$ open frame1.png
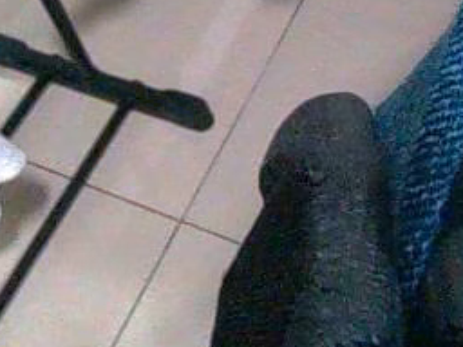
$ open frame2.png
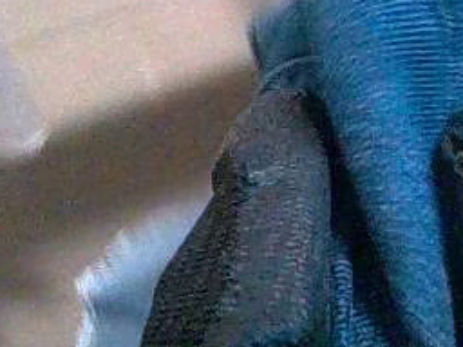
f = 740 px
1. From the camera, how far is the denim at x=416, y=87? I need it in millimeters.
81 mm
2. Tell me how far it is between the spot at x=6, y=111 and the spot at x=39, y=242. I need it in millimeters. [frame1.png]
246 mm
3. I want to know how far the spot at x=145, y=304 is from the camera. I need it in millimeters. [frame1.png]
900 mm
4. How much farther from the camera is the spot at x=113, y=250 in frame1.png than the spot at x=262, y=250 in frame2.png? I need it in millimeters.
883 mm
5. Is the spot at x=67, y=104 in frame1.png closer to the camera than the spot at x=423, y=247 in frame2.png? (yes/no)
No
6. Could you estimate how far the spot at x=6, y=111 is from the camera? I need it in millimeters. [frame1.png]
1114 mm
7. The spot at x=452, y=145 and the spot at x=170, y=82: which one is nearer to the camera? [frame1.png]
The spot at x=452, y=145
